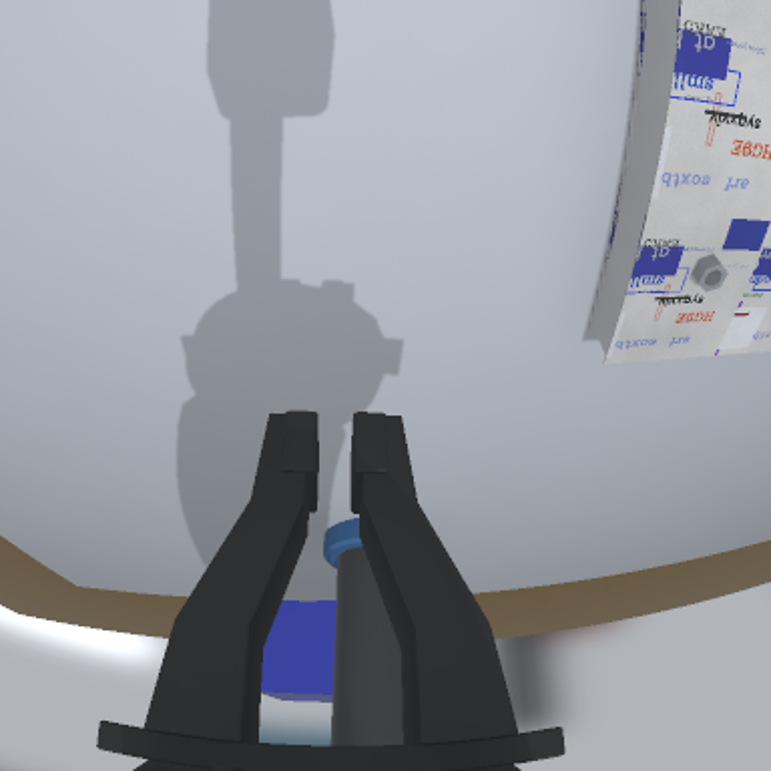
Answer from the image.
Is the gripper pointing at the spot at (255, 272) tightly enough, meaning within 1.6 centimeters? no
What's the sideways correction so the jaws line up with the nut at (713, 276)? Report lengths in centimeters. The off-center distance of the nut at (713, 276) from the gripper centerline is 15.1 centimeters to the right.
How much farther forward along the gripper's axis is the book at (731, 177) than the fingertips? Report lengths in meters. In the gripper's forward direction, the gap from the tips to the book at (731, 177) measures 0.067 meters.
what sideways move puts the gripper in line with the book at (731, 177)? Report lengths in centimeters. The TCP must translate sideways to align with the book at (731, 177), by 13.9 centimeters to the right.
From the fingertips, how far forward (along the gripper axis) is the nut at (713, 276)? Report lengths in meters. The nut at (713, 276) lies ahead of the gripper tips, along the gripper axis, by 0.065 meters.
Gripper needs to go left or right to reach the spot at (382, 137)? To reach the spot at (382, 137), the hand has to go right.
